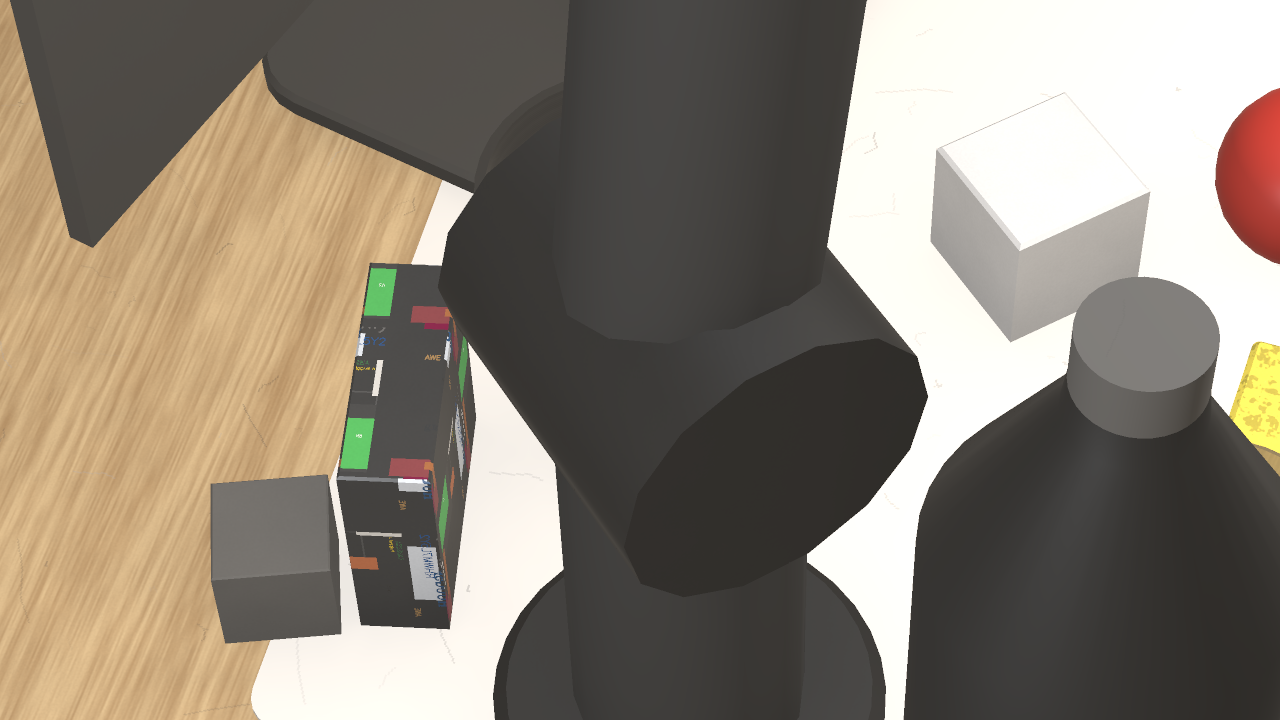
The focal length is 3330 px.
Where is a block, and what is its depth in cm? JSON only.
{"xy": [1037, 214], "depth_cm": 104.2}
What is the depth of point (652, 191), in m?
0.746
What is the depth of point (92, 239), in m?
0.921
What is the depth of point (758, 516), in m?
0.815
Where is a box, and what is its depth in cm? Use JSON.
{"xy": [406, 450], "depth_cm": 95.7}
